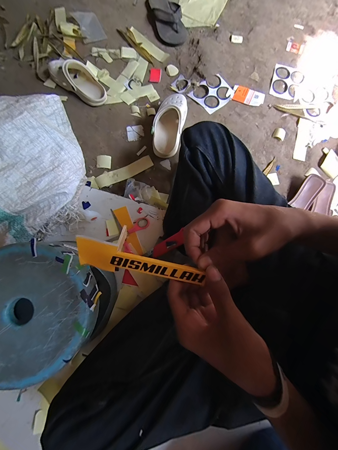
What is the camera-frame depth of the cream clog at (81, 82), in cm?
68.2
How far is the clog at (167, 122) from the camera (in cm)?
63.4
